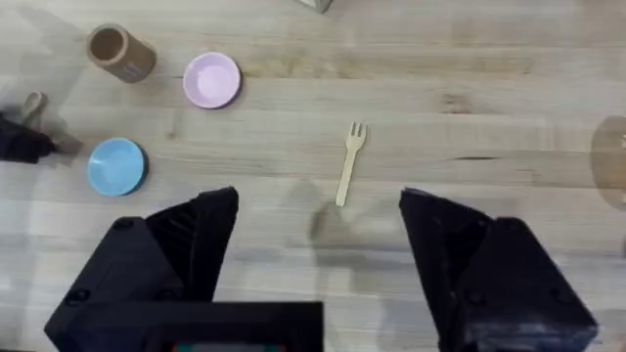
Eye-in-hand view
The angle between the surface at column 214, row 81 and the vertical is 87°.
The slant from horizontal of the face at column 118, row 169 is 1°.
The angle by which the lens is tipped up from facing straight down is 9°.
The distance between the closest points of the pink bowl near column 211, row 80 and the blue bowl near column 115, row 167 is 9.5 cm.
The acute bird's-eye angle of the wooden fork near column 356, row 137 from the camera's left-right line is 78°.
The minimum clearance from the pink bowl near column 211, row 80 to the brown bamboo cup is 4.8 cm.
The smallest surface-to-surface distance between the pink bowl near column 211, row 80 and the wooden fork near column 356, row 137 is 15.7 cm.
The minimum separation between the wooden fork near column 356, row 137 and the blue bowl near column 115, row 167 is 25.7 cm.
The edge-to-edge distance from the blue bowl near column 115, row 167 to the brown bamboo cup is 7.6 cm.
